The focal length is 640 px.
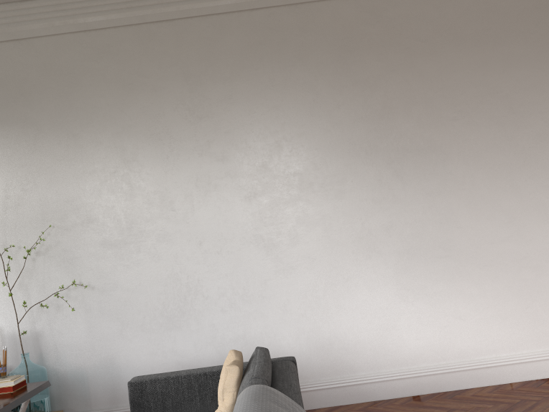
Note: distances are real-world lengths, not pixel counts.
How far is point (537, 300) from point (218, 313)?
2.88 m

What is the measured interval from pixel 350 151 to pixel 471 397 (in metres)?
2.37

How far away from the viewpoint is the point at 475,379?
566cm

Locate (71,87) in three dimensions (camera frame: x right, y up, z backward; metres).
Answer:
(-1.85, 1.08, -5.84)

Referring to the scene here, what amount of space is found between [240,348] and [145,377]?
124 centimetres

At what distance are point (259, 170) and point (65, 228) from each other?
182 cm

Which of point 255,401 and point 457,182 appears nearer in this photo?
point 255,401

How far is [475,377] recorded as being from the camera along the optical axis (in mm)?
5660

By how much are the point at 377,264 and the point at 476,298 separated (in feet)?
3.07

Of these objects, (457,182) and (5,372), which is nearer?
(5,372)

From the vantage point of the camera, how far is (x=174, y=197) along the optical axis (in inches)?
227

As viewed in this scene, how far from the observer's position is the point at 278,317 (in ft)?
18.7

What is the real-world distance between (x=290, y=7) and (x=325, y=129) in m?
1.17

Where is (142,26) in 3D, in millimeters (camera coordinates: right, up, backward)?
(-1205, 1633, -5874)

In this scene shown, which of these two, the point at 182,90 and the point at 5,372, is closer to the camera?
the point at 5,372

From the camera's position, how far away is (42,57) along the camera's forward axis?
5.86 meters

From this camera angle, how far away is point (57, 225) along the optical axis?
5.76 meters

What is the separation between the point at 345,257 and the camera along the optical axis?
5742 millimetres

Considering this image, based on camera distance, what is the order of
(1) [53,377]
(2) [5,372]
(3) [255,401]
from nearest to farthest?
(3) [255,401], (2) [5,372], (1) [53,377]

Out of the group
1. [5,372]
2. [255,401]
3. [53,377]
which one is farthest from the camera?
[53,377]

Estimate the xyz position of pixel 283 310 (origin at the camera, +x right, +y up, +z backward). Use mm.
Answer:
(81, -945, -5711)

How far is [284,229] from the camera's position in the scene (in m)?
5.76

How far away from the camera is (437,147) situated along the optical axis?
581cm
